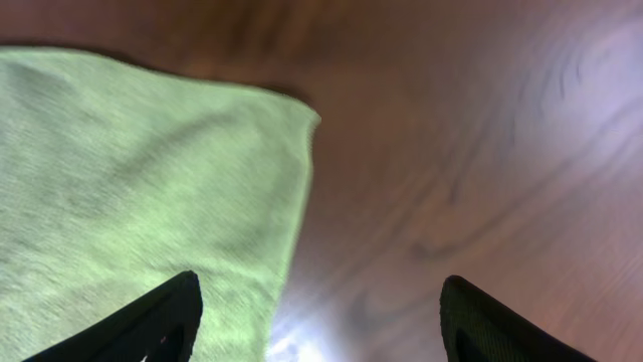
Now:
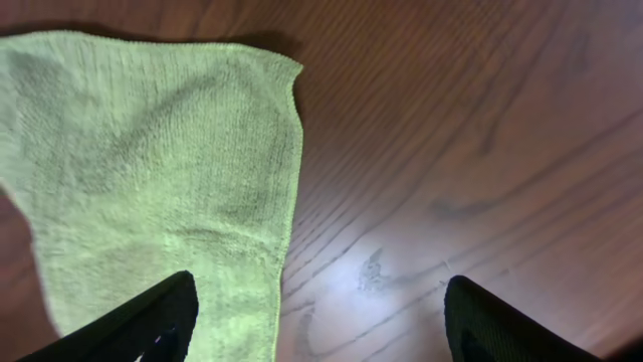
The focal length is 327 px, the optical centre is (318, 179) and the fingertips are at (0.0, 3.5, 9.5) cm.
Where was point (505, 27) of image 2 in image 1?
[463, 108]
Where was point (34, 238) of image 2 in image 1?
out of view
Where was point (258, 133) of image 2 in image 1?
[266, 173]
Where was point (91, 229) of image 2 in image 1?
[67, 260]
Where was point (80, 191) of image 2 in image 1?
[67, 213]
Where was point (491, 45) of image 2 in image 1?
[454, 119]
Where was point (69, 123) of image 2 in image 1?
[69, 142]
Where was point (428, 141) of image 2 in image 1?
[409, 191]
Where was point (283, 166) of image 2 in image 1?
[289, 204]
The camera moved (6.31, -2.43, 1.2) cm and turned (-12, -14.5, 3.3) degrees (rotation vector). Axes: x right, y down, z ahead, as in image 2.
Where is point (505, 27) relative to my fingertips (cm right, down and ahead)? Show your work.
Match in image 1: (463, 108)
Lens distortion: small
Corrected for the turn = (463, 108) rotated by (12, 14.5, -3.3) degrees = (588, -2)
Shift in x = 588 − 505 = 83 px
Pixels from centre = 588 − 318 = 270 px
Depth = (focal length × move right − pixels from centre × move ahead) / shift = (327 × 6.31 − 270 × 1.2) / 83 = (2063.37 − 324) / 83 = 1739.37 / 83 = 21.0 cm
Right of the camera ≈ 12.2 cm
Down from the camera ≈ -9.9 cm
Offset = (right, down, depth) − fingertips = (12.2, -9.9, 21.0) − (0.0, 3.5, 9.5) = (12.2, -13.4, 11.5) cm
If I closed now, would that point be between the fingertips? no
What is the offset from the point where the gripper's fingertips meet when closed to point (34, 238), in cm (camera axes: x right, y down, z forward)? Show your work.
Match in image 1: out of view, so can't triangulate
Depth ≈ 24.1 cm
Right of the camera ≈ -21.2 cm
Down from the camera ≈ 4.4 cm
Offset = (right, down, depth) − fingertips = (-21.2, 4.4, 24.1) − (0.0, 3.5, 9.5) = (-21.2, 0.9, 14.6) cm
If I closed now, would that point be between the fingertips? no
